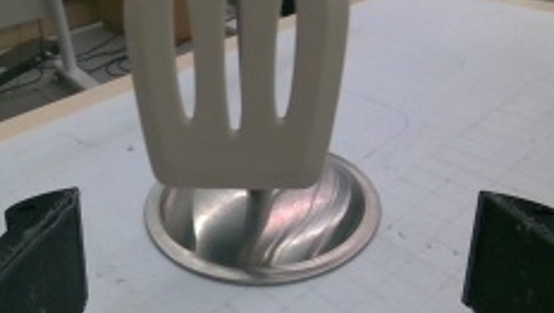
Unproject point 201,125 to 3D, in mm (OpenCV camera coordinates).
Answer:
(-29, -12, 200)

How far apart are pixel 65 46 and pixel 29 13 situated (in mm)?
172

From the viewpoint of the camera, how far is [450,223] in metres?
0.319

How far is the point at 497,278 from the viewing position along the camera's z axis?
94mm

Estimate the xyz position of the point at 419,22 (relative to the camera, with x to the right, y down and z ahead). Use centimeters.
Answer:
(16.1, -15.2, 62.7)

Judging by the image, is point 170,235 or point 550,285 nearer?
point 550,285

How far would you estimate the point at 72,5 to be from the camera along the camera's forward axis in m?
2.590

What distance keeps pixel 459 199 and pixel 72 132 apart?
0.979 ft

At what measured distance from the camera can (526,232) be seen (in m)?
0.087

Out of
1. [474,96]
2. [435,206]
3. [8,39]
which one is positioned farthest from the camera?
[8,39]

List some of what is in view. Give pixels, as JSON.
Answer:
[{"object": "spatula", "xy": [244, 53]}]

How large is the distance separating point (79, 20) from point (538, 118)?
2.618 m

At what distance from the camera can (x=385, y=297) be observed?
10.61 inches

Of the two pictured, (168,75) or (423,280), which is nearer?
(168,75)

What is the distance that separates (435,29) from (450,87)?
0.151 metres

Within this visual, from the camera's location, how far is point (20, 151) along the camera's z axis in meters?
0.394

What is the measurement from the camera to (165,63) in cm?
19.1

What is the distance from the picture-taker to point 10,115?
71.95 inches
